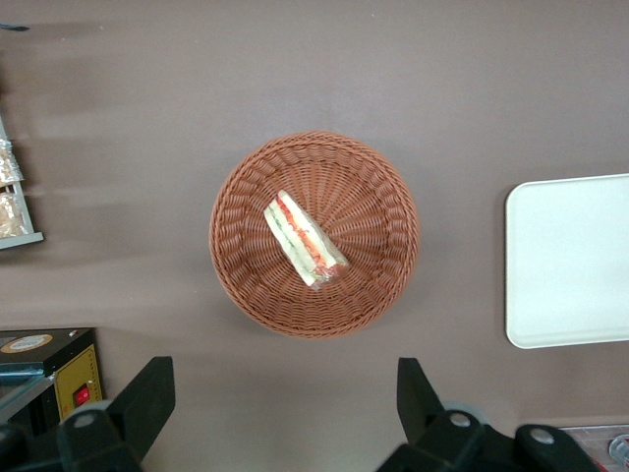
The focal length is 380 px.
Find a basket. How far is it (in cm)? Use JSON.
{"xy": [348, 187], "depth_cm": 56.1}
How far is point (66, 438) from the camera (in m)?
0.097
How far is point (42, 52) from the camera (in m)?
0.546
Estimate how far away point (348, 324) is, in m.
0.556
